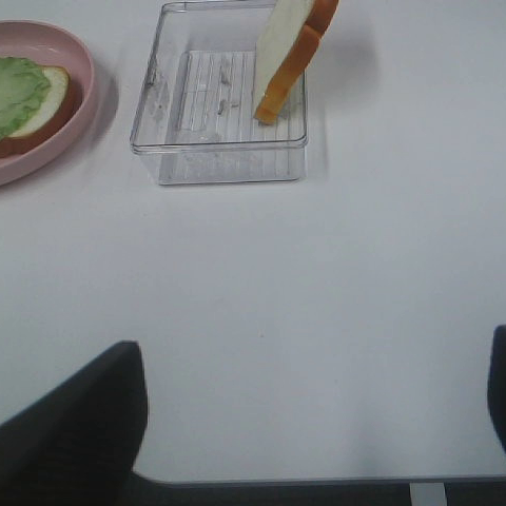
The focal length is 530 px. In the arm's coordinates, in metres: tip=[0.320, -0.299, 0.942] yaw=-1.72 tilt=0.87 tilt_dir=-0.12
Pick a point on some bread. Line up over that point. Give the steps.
Bread: pixel (58, 105)
Going straight down, the gripper lands at: (310, 466)
Gap right in the image: about -0.214 m
Gap up in the image: about 0.284 m
Image right, in the arm's axes = (cos(yaw), sin(yaw)) = (cos(-1.72), sin(-1.72)) = (-0.149, -0.989)
Image up, in the arm's axes = (-sin(yaw), cos(yaw)) = (0.989, -0.149)
Move = gap right * image right + gap up * image up = -0.214 * (-0.149, -0.989) + 0.284 * (0.989, -0.149) = (0.313, 0.169) m
Target = tip + move = (0.320, -0.299) + (0.313, 0.169) = (0.633, -0.130) m
Length of the move = sqrt(0.313^2 + 0.169^2) = 0.356 m
Lined up before moving (within 0.02 m)? 0.356 >= 0.02, so no
